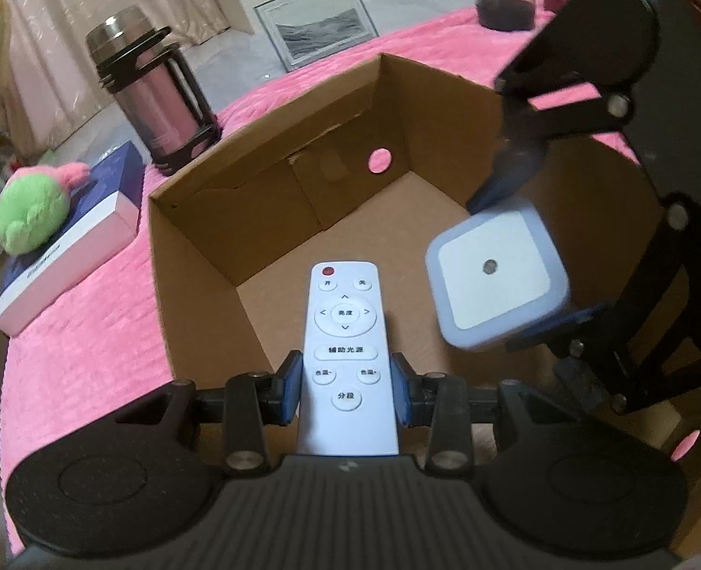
In this image, which is closer: the spot at (313, 199) or the steel thermos flask @ (150, 89)? Use a full sentence. -> Between the steel thermos flask @ (150, 89) and the spot at (313, 199), the nearer to the camera turns out to be the spot at (313, 199).
Can you see whether the open cardboard box @ (273, 118) or the white remote control @ (345, 348) is farther from the camera? Use a full sentence. -> Of the two, the open cardboard box @ (273, 118) and the white remote control @ (345, 348), the farther is the open cardboard box.
what depth is the spot at (515, 251) at
Use a full sentence. -> Seen from the camera, the spot at (515, 251) lies at a depth of 15.1 cm.
How much distance separates the camera from the spot at (52, 245)? Use a full sentence. -> The distance between the lens and the spot at (52, 245) is 40.7 cm.
Figure out whether the spot at (180, 5) or the spot at (320, 461) is nearer the camera. Use a full sentence. -> Weighing the spot at (320, 461) against the spot at (180, 5) for camera distance, the nearer is the spot at (320, 461).
The spot at (137, 321) or the spot at (408, 298), farther from camera? Use a full sentence. -> Between the spot at (408, 298) and the spot at (137, 321), the one that lies farther from the camera is the spot at (137, 321).
